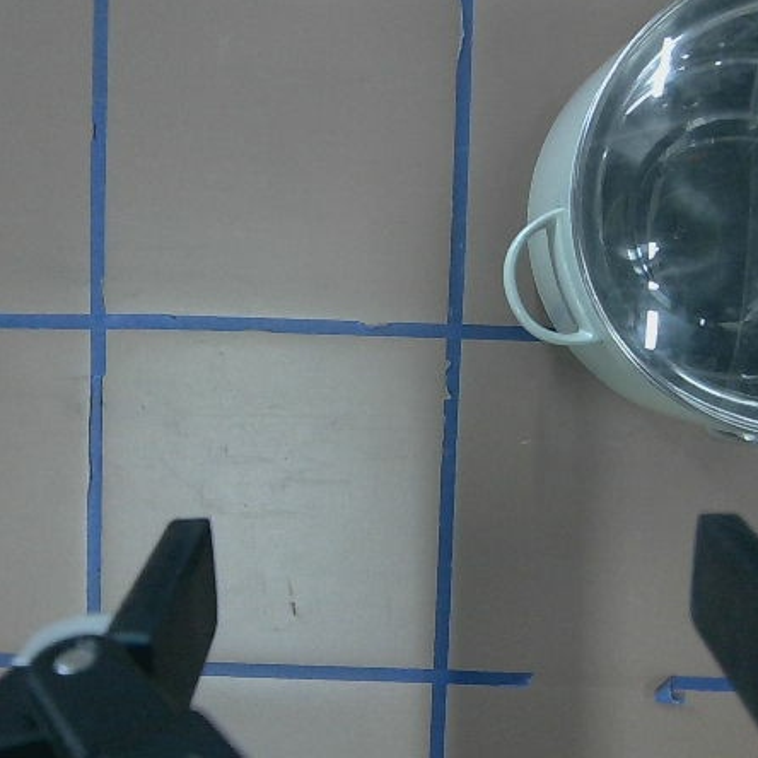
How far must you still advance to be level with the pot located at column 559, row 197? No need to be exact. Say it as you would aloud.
Twenty-seven centimetres
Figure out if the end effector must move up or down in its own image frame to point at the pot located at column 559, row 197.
Up
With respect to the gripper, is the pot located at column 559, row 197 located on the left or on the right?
Right
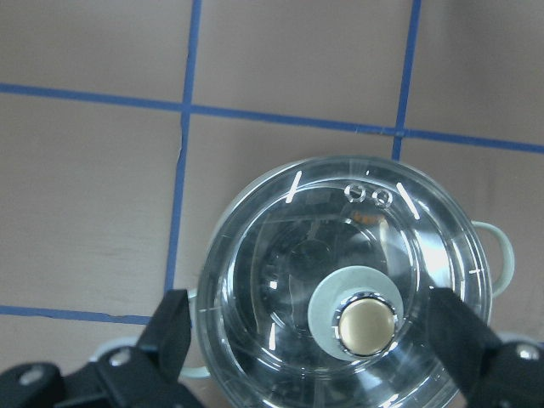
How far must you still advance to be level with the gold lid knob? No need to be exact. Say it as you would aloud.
Nine centimetres
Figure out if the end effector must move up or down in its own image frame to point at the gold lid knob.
Down
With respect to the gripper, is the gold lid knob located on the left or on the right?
Right
